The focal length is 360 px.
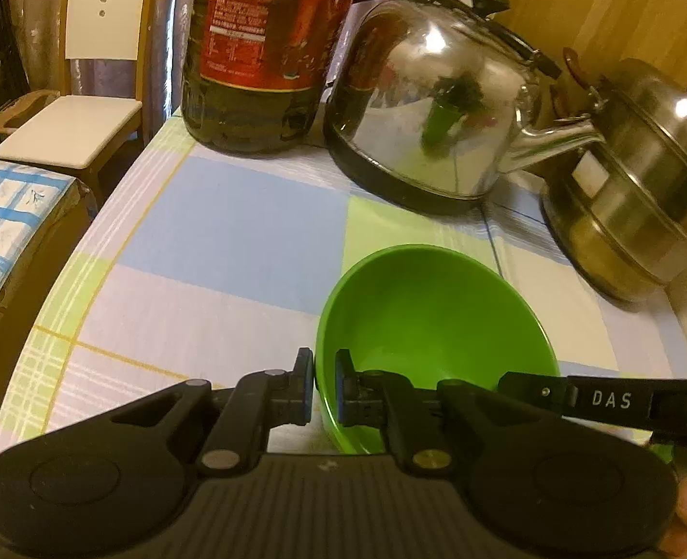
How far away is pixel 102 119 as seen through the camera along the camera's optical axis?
0.828 meters

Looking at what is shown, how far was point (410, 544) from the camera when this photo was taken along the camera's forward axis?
0.136 ft

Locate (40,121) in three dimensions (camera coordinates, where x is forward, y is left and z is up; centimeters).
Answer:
(75.2, 95.5, 49.4)

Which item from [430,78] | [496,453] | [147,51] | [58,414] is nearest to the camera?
[496,453]

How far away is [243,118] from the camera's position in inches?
12.42

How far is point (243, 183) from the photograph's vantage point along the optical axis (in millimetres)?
329

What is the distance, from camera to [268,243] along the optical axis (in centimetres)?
29.5

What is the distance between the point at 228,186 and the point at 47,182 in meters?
0.609

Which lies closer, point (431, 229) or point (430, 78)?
point (430, 78)

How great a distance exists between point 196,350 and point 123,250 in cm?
10.5

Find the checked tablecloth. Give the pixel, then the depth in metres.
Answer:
[221, 233], 0.285 metres

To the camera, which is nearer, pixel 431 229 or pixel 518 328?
pixel 518 328

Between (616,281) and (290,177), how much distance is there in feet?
1.388

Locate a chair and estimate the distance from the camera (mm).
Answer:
(76,108), 834 mm

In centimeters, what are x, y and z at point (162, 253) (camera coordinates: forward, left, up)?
(25.6, 14.1, 2.0)

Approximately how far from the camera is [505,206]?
1.457 feet

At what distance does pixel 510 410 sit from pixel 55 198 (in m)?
0.833

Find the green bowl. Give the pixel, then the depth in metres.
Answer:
(433, 330), 0.231 metres

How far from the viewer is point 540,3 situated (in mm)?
321

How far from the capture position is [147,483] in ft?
0.158
